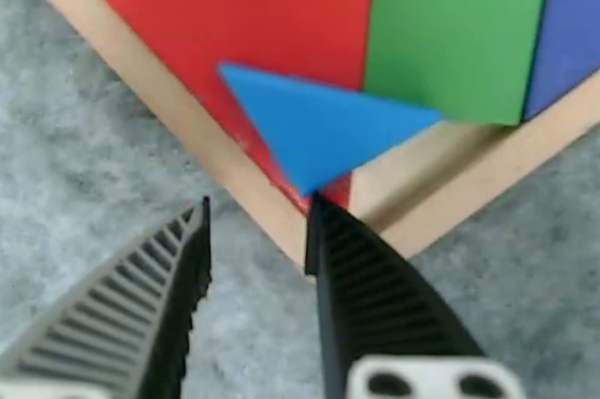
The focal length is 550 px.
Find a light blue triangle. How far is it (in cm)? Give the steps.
Pixel: (320, 129)
Opposite edges: (308, 194), (332, 87)
Size in pixels = √((332 − 308)² + (194 − 87)²) = 110 px
Actual size ≈ 2.5 cm
Depth = focal length × actual size / size in pixels = 550 × 2.5 / 110 = 12.5 cm
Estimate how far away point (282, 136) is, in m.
0.119
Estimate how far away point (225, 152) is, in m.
0.125
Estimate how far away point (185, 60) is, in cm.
11.8
